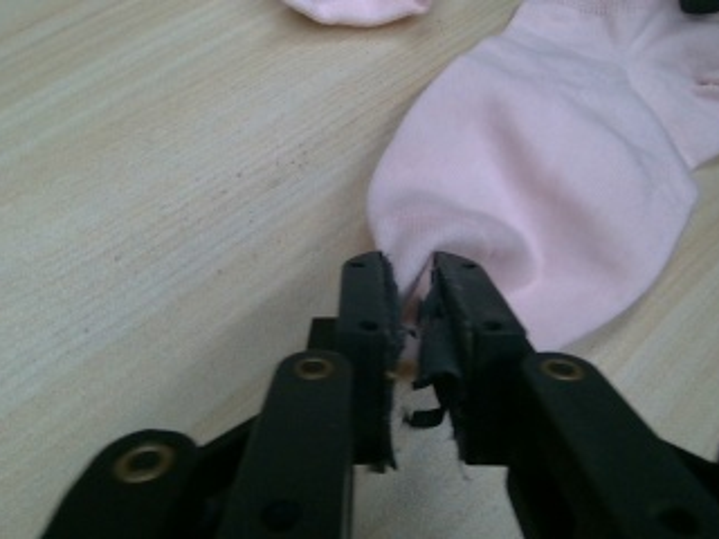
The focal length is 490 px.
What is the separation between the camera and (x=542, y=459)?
65 millimetres

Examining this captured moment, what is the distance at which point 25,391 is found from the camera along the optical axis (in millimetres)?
110

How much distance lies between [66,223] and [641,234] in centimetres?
14.7

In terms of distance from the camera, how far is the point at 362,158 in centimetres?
14.5

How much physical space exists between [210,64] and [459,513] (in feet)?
0.47

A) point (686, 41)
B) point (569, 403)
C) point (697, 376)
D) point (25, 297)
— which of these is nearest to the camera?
point (569, 403)

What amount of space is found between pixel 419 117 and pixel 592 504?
10.3 centimetres

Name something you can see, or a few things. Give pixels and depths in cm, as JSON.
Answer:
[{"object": "pink sock", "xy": [565, 169], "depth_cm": 12.4}]

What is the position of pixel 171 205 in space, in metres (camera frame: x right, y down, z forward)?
(-0.050, -0.017, 0.130)

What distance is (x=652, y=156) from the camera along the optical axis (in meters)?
0.15

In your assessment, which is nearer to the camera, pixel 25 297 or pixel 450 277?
pixel 450 277

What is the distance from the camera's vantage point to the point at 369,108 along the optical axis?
15.1 centimetres

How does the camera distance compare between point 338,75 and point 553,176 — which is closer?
point 553,176

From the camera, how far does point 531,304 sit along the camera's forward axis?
0.12 metres

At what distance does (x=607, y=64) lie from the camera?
0.17 meters

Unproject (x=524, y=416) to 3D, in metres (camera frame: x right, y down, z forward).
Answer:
(0.024, 0.021, 0.070)

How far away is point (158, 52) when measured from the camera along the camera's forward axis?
14.5 cm

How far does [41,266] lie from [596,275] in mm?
137
